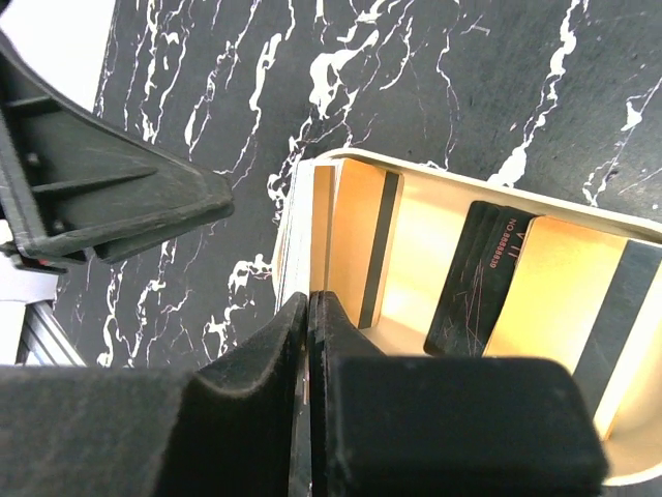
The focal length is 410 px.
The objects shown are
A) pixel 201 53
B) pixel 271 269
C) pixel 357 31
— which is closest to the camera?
pixel 357 31

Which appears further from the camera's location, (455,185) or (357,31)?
(357,31)

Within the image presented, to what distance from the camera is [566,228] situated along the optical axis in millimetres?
171

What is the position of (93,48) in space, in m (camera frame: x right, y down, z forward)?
(-0.230, -0.197, 0.389)

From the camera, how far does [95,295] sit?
0.418 metres

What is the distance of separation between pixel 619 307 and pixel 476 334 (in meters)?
0.061

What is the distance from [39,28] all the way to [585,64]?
0.431 m

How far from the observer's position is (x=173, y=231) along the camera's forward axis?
0.719 feet

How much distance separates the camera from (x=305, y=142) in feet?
0.862

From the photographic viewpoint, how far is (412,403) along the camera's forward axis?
0.104ft

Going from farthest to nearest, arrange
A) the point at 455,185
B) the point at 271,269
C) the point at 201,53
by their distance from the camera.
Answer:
1. the point at 201,53
2. the point at 271,269
3. the point at 455,185

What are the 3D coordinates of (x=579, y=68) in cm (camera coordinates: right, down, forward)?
(11.1, -8.2, 18.0)

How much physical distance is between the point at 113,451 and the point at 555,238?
18.4 cm

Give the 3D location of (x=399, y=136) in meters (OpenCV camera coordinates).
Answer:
(0.038, -0.065, 0.228)

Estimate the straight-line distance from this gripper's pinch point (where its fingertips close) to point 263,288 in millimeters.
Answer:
147

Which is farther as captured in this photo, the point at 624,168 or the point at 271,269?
the point at 271,269

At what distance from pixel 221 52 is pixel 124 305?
9.80 inches

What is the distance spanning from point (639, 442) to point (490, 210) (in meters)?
0.108

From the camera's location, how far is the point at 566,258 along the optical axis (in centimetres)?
17.2

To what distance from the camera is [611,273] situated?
163 millimetres

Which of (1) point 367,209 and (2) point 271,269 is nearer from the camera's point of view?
(1) point 367,209

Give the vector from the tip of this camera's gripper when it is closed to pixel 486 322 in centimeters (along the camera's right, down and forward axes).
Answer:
(8.3, 1.7, 4.7)

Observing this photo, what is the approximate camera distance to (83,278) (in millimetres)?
430

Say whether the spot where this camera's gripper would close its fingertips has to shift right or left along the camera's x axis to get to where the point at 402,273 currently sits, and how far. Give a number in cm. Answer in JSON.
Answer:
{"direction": "right", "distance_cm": 4.8}

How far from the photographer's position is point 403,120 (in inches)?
8.90

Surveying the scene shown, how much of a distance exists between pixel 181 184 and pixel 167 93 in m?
0.194

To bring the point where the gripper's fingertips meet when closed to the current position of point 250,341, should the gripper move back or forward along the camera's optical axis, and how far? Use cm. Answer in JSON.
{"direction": "back", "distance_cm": 5.5}
